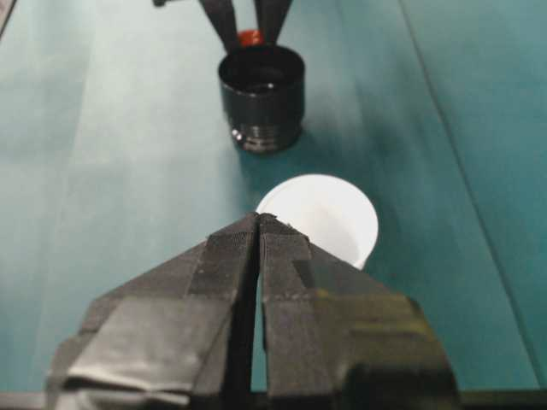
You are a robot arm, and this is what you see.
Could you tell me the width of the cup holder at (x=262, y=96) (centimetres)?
6.2 cm
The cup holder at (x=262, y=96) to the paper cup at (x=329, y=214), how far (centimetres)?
9.8 cm
